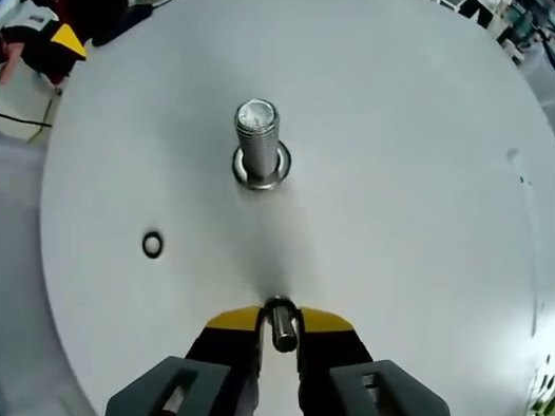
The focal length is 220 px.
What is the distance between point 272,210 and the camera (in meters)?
0.148

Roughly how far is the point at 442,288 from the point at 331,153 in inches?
5.66

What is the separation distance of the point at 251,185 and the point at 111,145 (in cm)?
14.2

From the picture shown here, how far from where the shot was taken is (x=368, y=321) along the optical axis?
0.436 ft

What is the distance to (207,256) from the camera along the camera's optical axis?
0.140 meters

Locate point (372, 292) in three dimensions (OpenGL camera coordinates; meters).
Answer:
(0.067, -0.058, -0.137)

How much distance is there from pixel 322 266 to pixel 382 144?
10.8 cm

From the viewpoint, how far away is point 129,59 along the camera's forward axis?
0.601 ft

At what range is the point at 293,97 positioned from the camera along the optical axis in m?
0.169

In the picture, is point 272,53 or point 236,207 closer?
point 236,207

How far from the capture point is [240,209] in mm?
147

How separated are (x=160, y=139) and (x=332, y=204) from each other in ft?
0.465

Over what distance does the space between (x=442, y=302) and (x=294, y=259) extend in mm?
134

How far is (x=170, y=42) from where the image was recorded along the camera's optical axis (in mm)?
188

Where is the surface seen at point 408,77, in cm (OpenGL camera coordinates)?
(14.6, 14.4, -18.5)

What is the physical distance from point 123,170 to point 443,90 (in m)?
0.348

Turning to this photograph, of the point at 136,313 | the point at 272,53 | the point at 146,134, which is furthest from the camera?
the point at 272,53

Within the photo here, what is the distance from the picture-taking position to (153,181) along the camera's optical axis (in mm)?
150

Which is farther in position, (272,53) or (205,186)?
(272,53)

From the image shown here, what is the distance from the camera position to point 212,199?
0.148 metres

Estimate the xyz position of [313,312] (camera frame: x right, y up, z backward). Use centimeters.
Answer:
(1.8, -5.0, -10.0)

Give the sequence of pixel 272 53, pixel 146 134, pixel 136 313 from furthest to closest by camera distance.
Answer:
pixel 272 53, pixel 146 134, pixel 136 313

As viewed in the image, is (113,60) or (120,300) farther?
(113,60)
